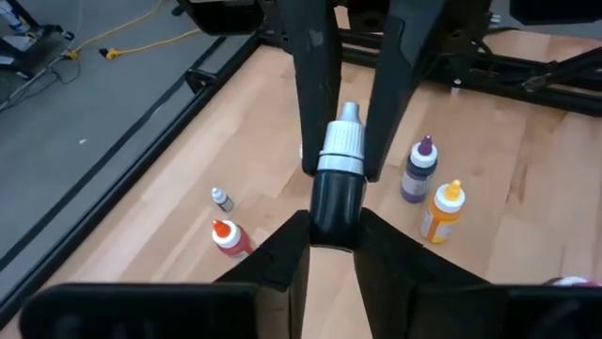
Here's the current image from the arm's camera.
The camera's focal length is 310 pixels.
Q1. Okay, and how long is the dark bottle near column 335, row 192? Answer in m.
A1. 0.050 m

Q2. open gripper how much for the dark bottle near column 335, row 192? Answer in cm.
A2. 1.6 cm

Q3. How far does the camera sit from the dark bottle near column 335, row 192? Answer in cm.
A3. 9.7 cm

